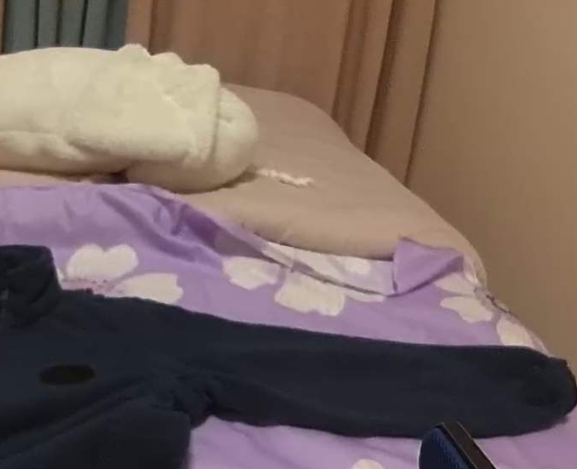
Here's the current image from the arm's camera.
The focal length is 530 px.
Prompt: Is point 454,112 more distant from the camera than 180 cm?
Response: no

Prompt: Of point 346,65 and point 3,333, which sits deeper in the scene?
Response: point 346,65

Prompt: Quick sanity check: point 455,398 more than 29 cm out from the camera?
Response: yes

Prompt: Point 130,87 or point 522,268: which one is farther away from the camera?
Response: point 522,268

